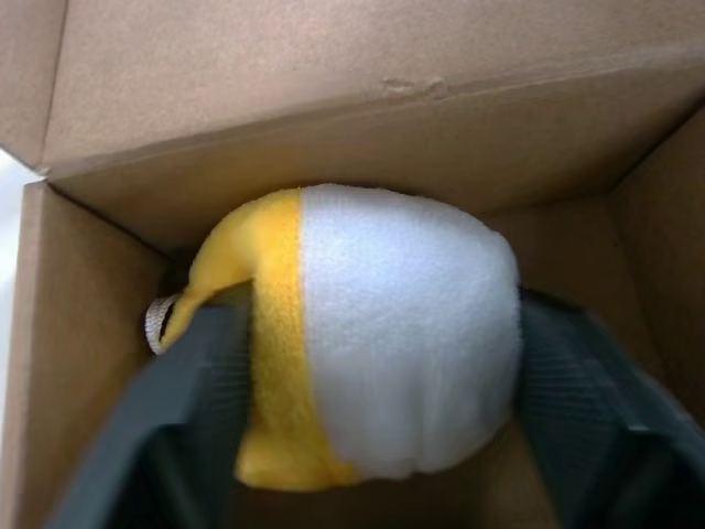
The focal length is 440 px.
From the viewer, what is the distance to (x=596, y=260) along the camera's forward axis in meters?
0.109

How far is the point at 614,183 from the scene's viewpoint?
0.106 meters

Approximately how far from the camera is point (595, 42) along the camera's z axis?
6.7 cm

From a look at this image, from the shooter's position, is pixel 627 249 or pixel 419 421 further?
pixel 627 249

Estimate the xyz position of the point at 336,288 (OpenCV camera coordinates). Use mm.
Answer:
(-3, 4, 75)

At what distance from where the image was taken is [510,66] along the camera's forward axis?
67 millimetres

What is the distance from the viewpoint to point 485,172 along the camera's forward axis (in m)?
0.091

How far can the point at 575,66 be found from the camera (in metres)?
0.066

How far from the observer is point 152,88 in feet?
0.267

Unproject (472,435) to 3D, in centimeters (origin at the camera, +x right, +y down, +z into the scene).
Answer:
(2.2, 3.1, 8.0)

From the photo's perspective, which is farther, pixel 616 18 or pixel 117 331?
pixel 117 331

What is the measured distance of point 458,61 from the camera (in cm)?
6.9

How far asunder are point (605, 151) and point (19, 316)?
11.4 centimetres

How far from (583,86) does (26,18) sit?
0.356ft

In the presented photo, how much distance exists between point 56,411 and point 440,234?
2.86 inches

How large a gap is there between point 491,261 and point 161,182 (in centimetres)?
6.5

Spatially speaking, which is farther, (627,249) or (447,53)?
(627,249)

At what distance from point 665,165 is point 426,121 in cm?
5.4

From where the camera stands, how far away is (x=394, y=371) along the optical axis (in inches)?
2.90

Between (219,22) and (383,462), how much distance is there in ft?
0.295

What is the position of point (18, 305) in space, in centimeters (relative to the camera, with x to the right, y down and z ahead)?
(-5.6, 0.7, 7.2)
